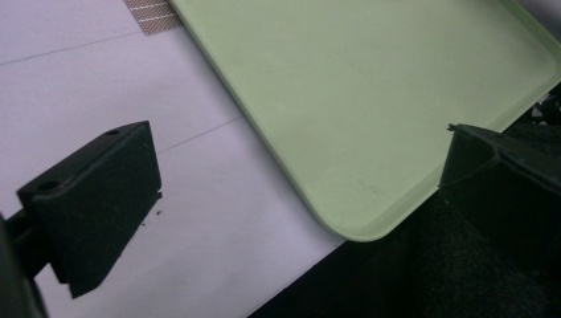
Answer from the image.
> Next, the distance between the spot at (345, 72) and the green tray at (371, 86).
About 2.5 cm
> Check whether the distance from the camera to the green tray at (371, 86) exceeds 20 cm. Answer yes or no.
Yes
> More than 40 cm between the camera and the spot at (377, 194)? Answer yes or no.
No
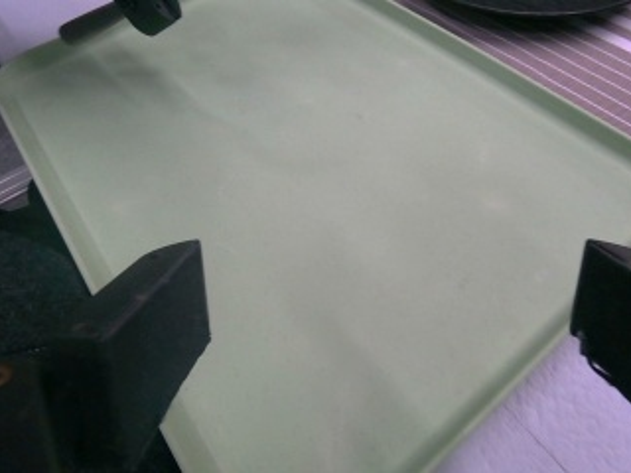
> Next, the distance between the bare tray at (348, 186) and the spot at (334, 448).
About 13.3 cm
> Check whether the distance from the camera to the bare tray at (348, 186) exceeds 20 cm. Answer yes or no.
Yes
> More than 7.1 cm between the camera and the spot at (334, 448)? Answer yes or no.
Yes
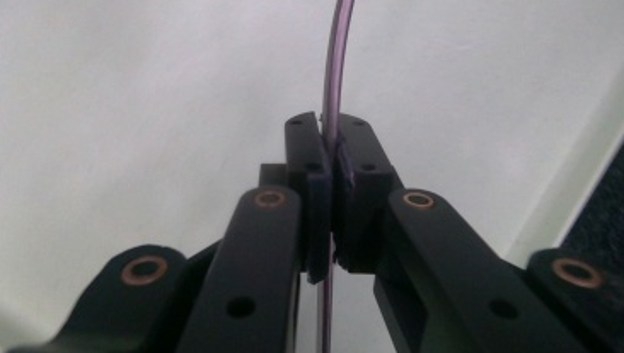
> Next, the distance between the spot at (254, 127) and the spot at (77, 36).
About 7.5 cm
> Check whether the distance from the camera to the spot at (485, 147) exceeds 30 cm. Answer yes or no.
No
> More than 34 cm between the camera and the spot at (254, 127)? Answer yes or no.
No
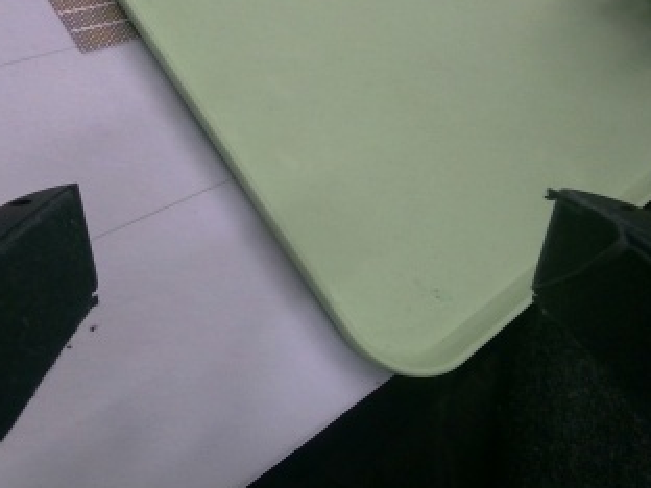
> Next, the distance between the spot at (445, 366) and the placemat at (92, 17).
About 22.5 cm
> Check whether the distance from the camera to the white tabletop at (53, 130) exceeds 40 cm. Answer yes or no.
No
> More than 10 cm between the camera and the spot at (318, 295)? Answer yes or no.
Yes
